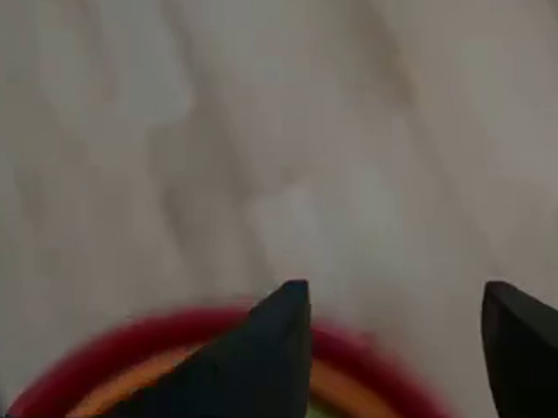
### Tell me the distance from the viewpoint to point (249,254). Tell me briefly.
Seen from the camera, point (249,254) lies at a depth of 0.378 metres.

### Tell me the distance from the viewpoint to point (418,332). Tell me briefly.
Seen from the camera, point (418,332) lies at a depth of 0.345 metres.

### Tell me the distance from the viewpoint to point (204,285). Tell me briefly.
Seen from the camera, point (204,285) lies at a depth of 0.381 metres.

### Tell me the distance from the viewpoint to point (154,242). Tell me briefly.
Seen from the camera, point (154,242) lies at a depth of 0.395 metres.

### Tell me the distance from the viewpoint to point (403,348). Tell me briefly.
Seen from the camera, point (403,348) lies at a depth of 0.346 metres.

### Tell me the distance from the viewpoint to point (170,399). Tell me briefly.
Seen from the camera, point (170,399) lies at a depth of 0.062 metres.

